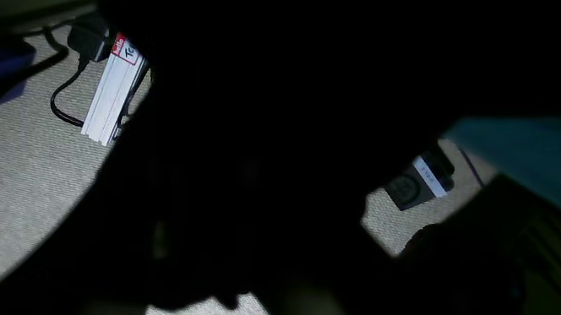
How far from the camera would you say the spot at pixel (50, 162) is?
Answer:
About 101.0 centimeters from the camera.
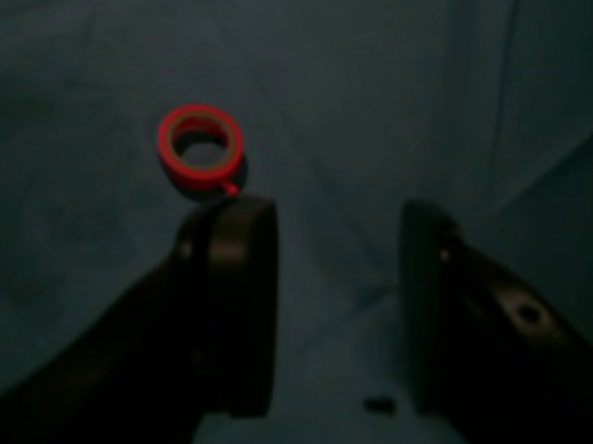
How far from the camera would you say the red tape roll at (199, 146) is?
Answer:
About 29.3 centimeters from the camera.
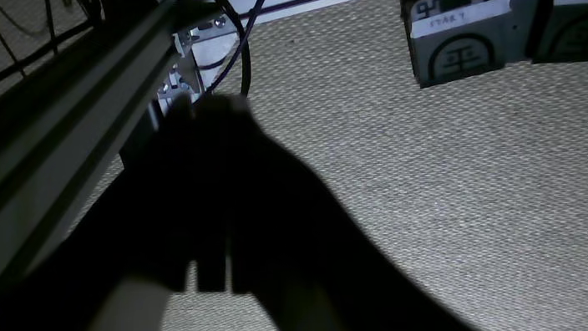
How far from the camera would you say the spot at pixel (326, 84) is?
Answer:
About 55.9 centimeters from the camera.
